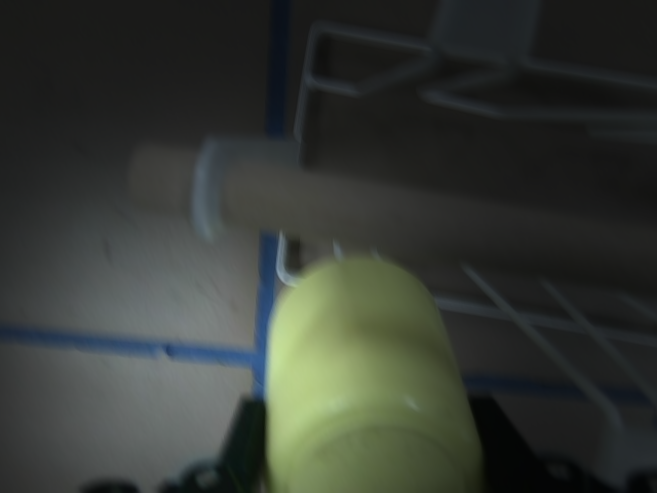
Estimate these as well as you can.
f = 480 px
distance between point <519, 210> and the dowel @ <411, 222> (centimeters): 2.1
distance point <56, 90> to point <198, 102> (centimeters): 7.8
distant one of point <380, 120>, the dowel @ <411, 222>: point <380, 120>
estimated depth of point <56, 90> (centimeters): 25.7
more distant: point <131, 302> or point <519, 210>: point <131, 302>
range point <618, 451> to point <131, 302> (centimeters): 25.0
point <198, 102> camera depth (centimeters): 25.5
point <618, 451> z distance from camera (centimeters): 11.4
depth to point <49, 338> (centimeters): 28.8
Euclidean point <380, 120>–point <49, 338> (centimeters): 23.3
